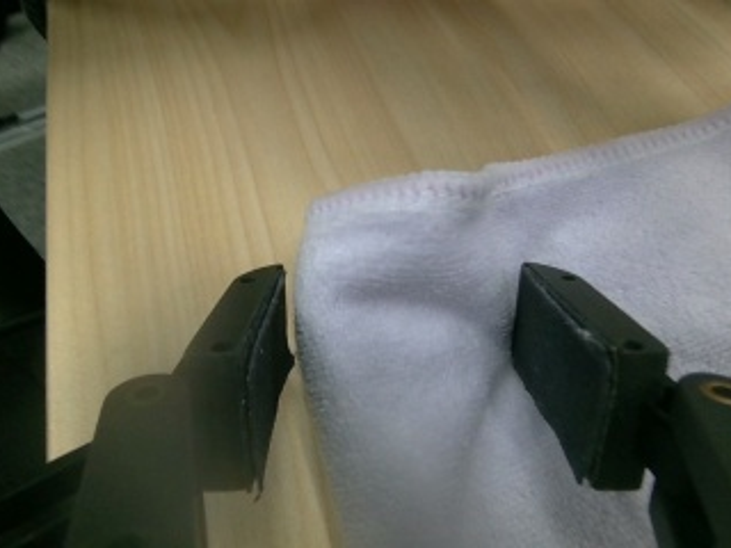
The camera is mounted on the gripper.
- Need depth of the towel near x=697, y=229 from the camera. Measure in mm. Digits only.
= 113
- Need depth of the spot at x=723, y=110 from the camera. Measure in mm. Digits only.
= 138
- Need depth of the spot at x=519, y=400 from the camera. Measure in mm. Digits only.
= 94
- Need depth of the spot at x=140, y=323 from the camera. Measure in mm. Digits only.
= 129
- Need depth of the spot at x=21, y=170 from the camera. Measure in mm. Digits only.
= 1114
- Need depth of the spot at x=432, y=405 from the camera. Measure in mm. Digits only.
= 93
